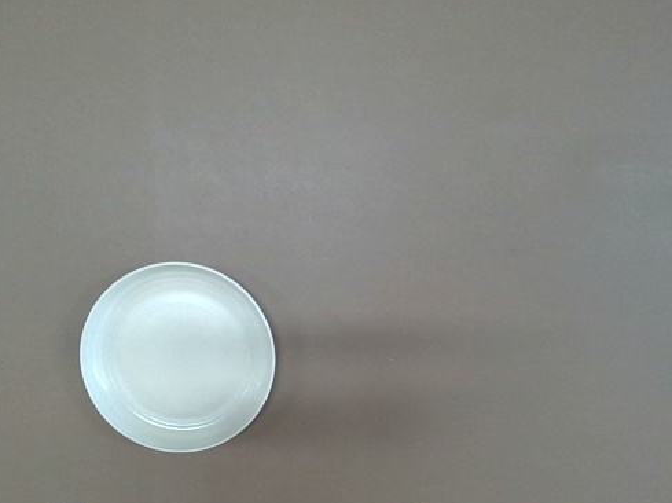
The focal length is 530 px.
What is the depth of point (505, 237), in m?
0.545
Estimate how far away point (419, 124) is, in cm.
52.9
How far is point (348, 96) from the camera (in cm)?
52.6
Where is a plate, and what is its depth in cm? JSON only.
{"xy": [176, 340], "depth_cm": 56.0}
